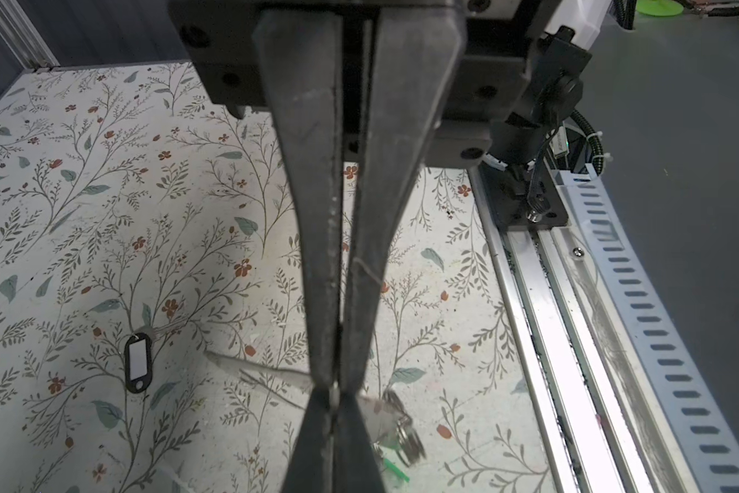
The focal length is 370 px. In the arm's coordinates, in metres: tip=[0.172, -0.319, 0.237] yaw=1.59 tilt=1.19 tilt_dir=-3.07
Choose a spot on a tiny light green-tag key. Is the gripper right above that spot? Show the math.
Tiny light green-tag key: at (403, 438)
Spot straight below the gripper: (327, 409)
Gap right in the picture: about 0.030 m
Gap up in the picture: about 0.031 m (measured in the arm's xy plane; from this camera angle, the point appears below the landing spot)
Picture right, in the arm's axes = (cos(yaw), sin(yaw)) = (cos(1.59), sin(1.59)) = (-0.019, 1.000)
Picture up, in the arm's axes = (-sin(yaw), cos(yaw)) = (-1.000, -0.019)
Move = gap right * picture right + gap up * picture up = 0.030 * (-0.019, 1.000) + 0.031 * (-1.000, -0.019) = (-0.032, 0.029) m
Goal = tip + move = (0.172, -0.319) + (-0.032, 0.029) = (0.140, -0.290) m
Distance to move = sqrt((-0.032)^2 + 0.029^2) = 0.043 m
Lined up (within 0.02 m)? 0.043 >= 0.02, so no
